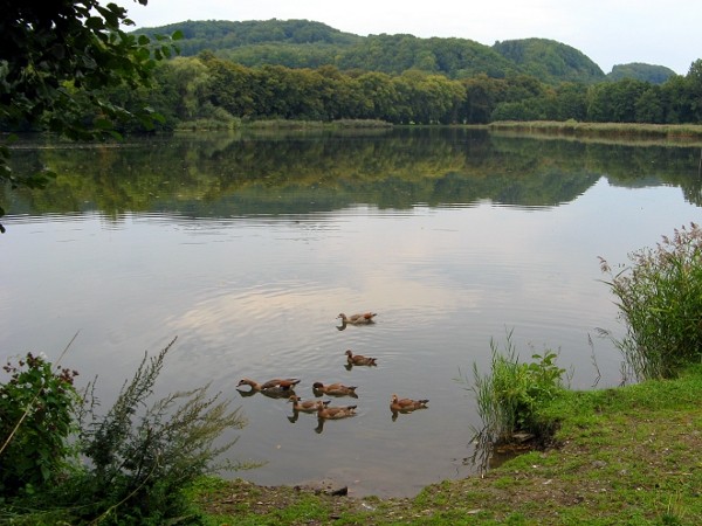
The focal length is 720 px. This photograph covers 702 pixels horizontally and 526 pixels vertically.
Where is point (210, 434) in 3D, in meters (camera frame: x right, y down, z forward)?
(-1.13, 1.37, 5.77)

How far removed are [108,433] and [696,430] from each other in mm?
5952

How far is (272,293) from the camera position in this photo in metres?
15.3

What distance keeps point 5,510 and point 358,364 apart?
698 centimetres

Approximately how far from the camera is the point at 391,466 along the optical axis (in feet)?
26.9

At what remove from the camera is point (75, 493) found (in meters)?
5.45

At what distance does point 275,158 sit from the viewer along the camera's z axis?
4778cm

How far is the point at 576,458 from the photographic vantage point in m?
7.25

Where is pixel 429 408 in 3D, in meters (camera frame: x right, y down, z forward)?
(1.07, 1.98, 9.82)

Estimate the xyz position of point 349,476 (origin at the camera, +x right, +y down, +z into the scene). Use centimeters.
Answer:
(-2, 236, 798)

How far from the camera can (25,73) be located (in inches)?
162

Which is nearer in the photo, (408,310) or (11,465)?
(11,465)

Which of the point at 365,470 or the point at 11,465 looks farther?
the point at 365,470

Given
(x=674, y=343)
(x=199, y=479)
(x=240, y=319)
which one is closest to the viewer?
(x=199, y=479)

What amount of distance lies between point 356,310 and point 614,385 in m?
5.36

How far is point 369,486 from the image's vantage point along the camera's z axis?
769cm

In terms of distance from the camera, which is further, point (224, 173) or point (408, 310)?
point (224, 173)

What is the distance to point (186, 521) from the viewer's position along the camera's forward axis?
17.9 feet

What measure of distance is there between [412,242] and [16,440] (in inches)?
618

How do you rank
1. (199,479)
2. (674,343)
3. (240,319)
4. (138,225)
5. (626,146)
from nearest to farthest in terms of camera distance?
1. (199,479)
2. (674,343)
3. (240,319)
4. (138,225)
5. (626,146)

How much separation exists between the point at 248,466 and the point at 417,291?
384 inches

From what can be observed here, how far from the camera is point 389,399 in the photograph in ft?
33.8

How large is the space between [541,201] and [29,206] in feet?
65.7
